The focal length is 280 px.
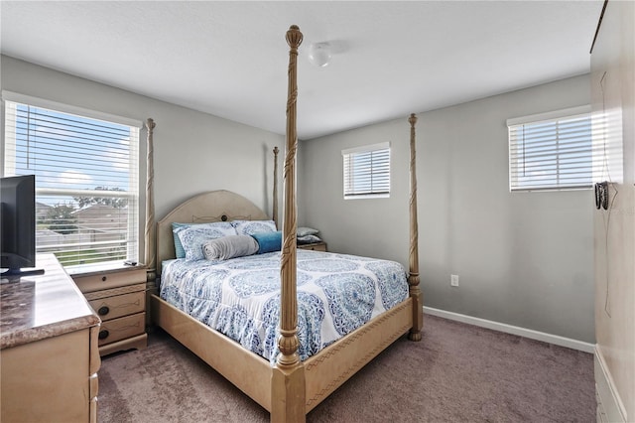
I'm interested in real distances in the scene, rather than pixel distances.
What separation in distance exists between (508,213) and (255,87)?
9.16 feet

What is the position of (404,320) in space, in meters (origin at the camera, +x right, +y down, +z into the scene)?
(0.77, 0.97, 2.51)

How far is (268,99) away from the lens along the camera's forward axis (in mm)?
3018

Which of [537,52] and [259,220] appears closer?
[537,52]

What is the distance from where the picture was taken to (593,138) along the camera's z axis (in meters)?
1.27

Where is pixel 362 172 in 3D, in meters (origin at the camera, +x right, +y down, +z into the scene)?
(0.64, -0.55, 3.98)

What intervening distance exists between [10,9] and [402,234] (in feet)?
12.3

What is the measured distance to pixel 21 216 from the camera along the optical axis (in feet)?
4.42

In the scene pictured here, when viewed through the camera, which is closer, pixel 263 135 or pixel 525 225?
pixel 525 225

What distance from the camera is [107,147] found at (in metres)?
2.71

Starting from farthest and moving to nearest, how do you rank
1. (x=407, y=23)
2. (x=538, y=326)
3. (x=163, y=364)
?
(x=538, y=326), (x=163, y=364), (x=407, y=23)

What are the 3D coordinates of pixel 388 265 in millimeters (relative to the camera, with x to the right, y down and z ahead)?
(638, 486, 2537)

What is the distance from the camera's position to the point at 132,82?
8.66 feet

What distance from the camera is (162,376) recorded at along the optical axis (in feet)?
6.77

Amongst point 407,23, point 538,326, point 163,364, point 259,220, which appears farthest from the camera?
point 259,220

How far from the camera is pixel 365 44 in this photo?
2.02 m

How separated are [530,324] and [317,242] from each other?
8.49 feet

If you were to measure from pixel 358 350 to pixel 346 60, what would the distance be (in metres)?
2.16

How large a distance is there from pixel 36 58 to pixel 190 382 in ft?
9.01

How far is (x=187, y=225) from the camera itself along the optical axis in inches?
118

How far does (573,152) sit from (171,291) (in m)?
3.81

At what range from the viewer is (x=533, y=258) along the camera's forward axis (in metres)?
2.68

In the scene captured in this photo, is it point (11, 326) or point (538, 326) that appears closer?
point (11, 326)
